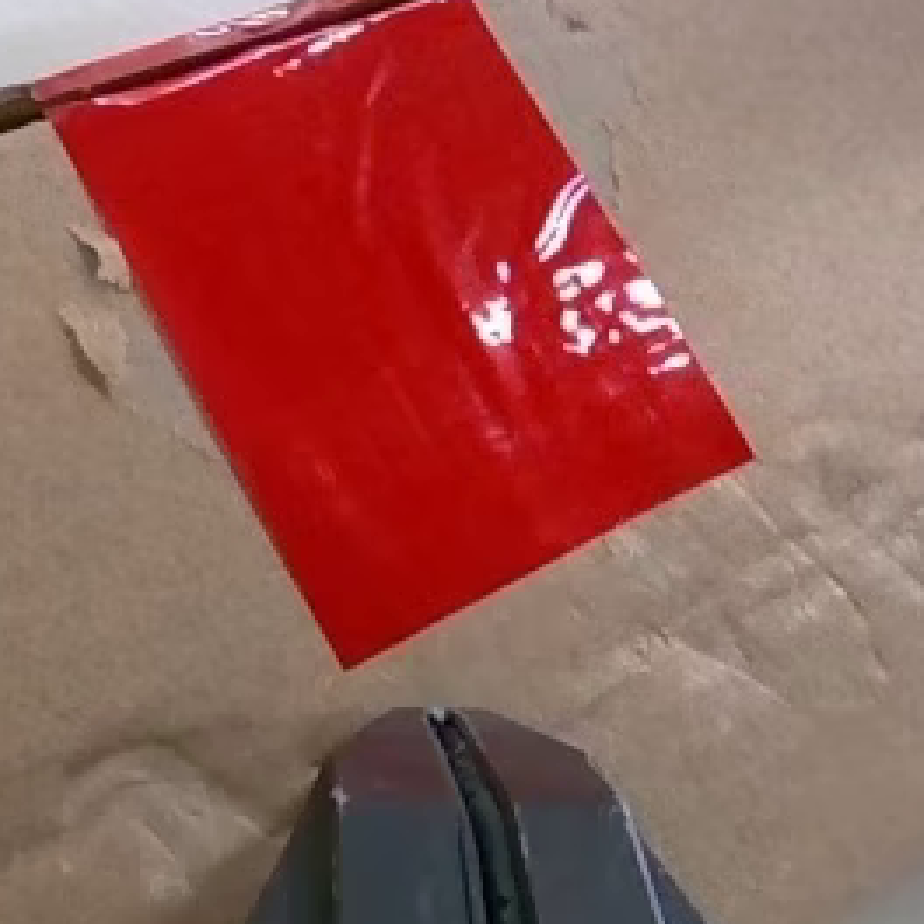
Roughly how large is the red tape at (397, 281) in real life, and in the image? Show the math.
Actual size: about 4.8 cm
Edges: (273, 46), (546, 563)
Size in pixels = sqrt((546 - 273)^2 + (563 - 46)^2) = 585 px
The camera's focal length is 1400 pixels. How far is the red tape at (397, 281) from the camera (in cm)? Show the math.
Distance from the camera = focal length * actual size / size in pixels = 1400 * 4.8 / 585 = 11.5 cm
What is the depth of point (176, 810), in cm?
9.4
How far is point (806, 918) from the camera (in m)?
0.104
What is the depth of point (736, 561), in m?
0.112
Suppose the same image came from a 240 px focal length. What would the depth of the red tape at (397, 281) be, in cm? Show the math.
Distance from the camera = focal length * actual size / size in pixels = 240 * 4.8 / 585 = 2.0 cm
